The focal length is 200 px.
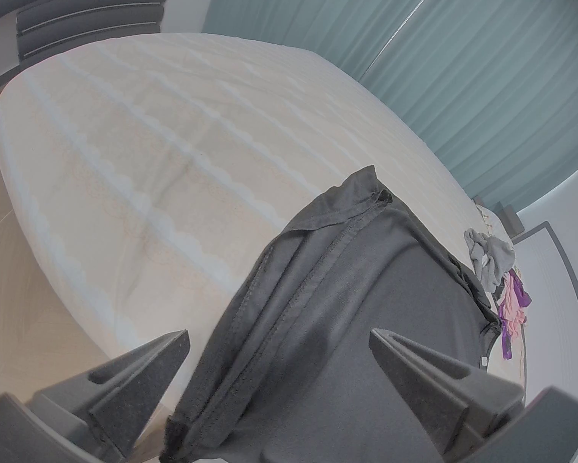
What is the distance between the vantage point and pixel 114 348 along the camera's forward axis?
3.70 inches

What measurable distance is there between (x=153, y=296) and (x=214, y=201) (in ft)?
0.32

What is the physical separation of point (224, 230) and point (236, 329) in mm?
81

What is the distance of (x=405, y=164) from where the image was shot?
51.4 cm

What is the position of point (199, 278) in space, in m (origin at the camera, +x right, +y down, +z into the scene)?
(-0.067, 0.035, 0.138)

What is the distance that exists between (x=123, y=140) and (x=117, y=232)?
0.11 m

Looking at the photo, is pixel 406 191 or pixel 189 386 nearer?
pixel 189 386

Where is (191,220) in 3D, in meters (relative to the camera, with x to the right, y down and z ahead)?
(-0.082, -0.010, 0.156)

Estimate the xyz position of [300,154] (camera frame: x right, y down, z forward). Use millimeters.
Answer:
(17, -109, 273)

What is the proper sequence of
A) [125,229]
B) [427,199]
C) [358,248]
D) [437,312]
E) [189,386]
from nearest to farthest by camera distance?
[189,386], [125,229], [358,248], [437,312], [427,199]

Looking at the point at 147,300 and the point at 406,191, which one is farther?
the point at 406,191

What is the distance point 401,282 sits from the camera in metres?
0.24

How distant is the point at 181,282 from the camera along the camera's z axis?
0.428ft

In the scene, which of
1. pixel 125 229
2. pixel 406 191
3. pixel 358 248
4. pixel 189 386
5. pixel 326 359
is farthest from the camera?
pixel 406 191

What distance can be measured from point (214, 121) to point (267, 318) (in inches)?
9.42

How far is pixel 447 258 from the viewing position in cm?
34.9

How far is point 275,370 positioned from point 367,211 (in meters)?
0.23

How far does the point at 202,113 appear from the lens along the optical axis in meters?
0.23

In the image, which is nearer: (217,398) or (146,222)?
(217,398)

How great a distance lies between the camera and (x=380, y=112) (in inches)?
30.28

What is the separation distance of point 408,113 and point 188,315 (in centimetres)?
173.9

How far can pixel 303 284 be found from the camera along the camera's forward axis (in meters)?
0.17

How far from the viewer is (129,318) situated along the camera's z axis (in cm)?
10.4
